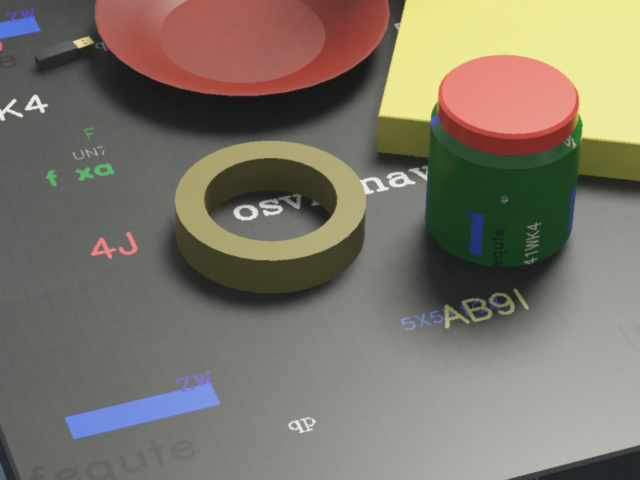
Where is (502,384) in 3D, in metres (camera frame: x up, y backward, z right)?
(-0.077, -1.246, 0.097)

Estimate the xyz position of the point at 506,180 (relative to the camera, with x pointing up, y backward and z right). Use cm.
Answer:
(3.2, -127.2, 10.2)

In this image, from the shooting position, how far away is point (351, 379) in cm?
124.7

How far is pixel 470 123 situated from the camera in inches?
49.79

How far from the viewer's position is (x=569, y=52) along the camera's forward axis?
1.44m

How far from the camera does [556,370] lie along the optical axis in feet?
4.12

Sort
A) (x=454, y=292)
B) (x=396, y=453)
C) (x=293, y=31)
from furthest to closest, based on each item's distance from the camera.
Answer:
(x=293, y=31) → (x=454, y=292) → (x=396, y=453)

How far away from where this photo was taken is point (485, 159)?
126.9 cm

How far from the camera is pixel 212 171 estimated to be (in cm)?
134.5

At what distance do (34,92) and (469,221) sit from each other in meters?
0.31

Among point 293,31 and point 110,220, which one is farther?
point 293,31

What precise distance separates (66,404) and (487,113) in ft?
0.91

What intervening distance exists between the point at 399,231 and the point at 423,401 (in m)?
0.14

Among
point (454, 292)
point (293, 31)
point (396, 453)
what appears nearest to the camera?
point (396, 453)

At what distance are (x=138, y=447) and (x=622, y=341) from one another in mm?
273

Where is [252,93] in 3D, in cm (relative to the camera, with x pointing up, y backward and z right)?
(8.8, -140.5, -4.1)

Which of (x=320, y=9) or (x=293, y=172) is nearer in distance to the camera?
(x=293, y=172)

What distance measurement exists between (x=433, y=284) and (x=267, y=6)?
11.29 inches

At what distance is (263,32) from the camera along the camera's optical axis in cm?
148.9

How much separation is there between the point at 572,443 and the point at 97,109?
39.2 centimetres

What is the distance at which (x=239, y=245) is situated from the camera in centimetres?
129.4

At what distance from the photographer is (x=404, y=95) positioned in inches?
55.04
